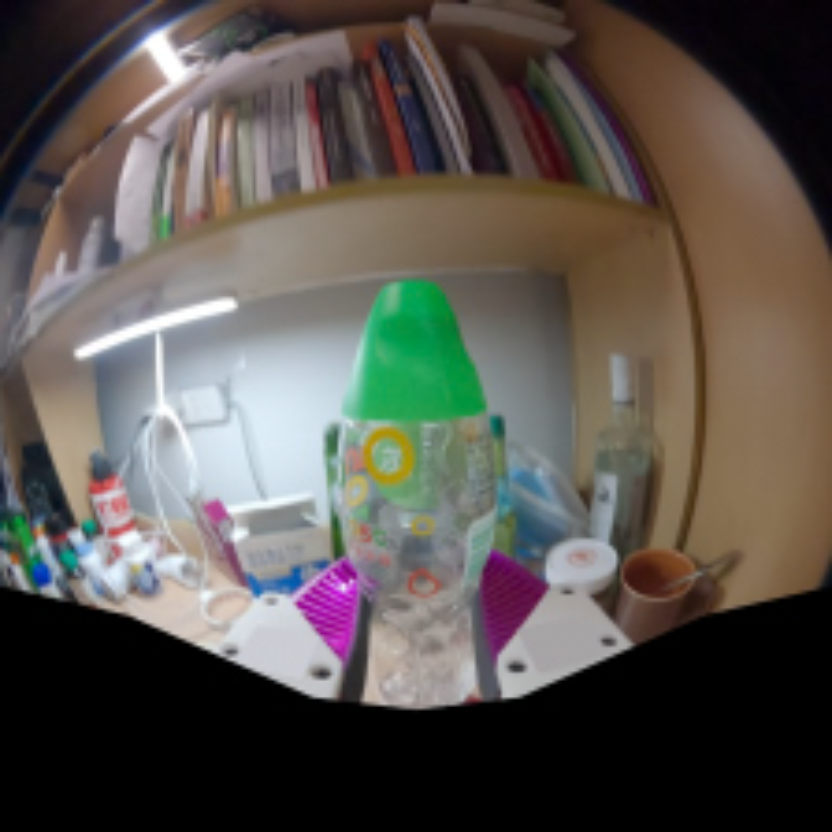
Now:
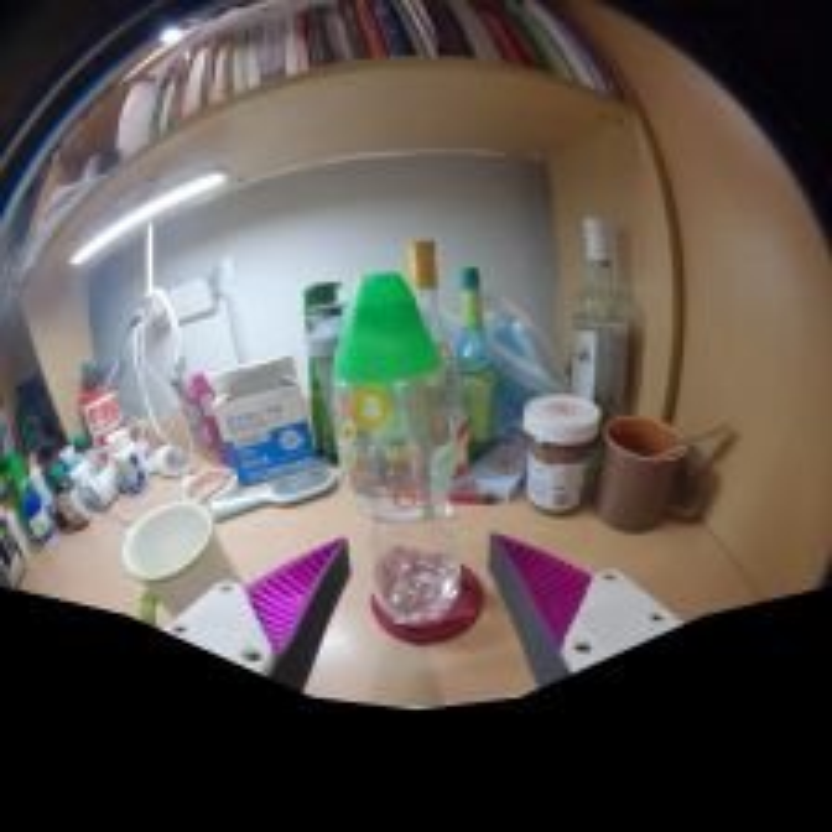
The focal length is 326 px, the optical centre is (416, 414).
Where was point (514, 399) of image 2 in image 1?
[534, 533]
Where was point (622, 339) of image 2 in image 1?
[641, 479]
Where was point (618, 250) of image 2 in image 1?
[641, 380]
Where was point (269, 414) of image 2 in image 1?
[290, 552]
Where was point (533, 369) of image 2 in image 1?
[553, 508]
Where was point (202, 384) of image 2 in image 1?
[219, 511]
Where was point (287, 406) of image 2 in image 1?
[309, 546]
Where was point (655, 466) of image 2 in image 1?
[664, 605]
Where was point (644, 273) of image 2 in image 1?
[666, 406]
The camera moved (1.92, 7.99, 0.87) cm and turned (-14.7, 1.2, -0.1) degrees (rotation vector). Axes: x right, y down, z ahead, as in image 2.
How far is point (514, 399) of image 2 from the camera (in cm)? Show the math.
Match in image 1: (534, 533)
Lens distortion: too large to triangulate
Depth ≈ 43.0 cm
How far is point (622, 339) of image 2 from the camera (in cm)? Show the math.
Match in image 1: (641, 479)
Lens distortion: too large to triangulate
Depth ≈ 31.4 cm
